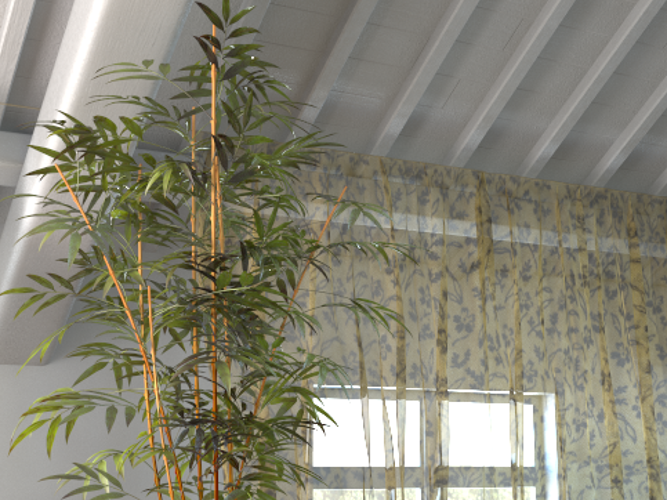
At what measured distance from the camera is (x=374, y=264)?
11220mm

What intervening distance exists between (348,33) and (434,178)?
5.89m

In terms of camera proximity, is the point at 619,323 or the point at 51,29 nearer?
the point at 51,29

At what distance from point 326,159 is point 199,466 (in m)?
7.33

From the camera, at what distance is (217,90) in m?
3.98

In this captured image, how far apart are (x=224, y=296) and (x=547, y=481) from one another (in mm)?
7560

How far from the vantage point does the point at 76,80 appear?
4416 mm

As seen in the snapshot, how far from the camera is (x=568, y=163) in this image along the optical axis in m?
6.23

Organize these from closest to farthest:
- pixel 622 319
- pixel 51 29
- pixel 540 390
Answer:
pixel 51 29
pixel 622 319
pixel 540 390

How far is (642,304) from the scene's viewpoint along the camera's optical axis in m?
15.3

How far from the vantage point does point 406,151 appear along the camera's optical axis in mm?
5919

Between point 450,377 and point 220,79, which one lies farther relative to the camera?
point 450,377

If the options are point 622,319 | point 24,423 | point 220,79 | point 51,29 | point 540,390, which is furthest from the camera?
point 540,390

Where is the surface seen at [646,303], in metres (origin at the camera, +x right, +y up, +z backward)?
(2.96, -0.50, -11.35)

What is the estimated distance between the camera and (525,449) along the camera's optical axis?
1067cm

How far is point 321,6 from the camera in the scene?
5.09 meters

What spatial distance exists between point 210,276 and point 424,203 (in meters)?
7.34

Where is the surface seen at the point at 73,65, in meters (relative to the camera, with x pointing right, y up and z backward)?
(-0.89, 0.64, -4.39)

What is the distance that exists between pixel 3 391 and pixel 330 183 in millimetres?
5610

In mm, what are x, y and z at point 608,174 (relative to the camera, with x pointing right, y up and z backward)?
(1426, 392, -6258)

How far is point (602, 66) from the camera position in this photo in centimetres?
560

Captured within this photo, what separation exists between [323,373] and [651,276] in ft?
23.4
